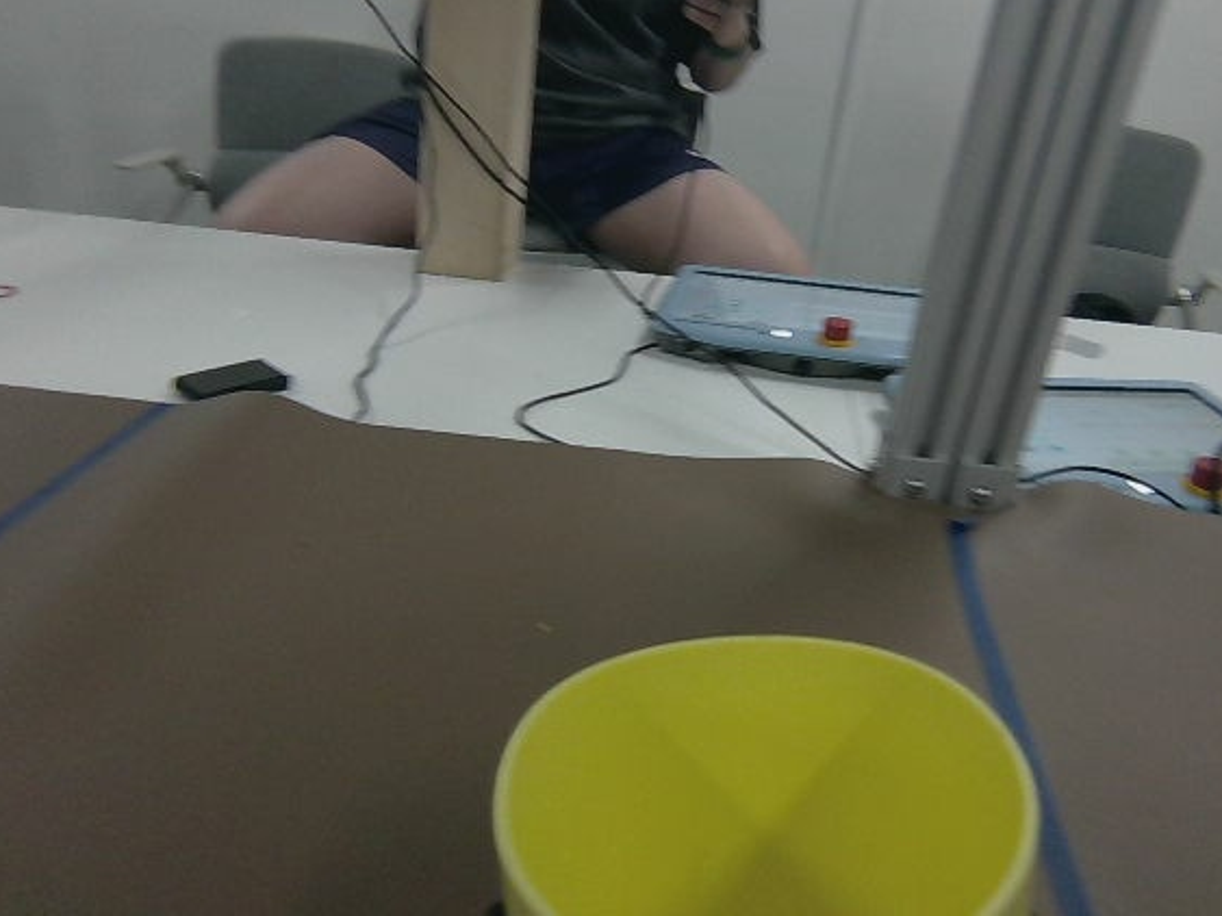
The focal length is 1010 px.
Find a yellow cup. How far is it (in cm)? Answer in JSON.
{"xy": [741, 775], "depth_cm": 16.4}
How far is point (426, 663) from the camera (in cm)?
36.1
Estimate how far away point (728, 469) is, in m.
0.53
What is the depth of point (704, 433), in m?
0.76
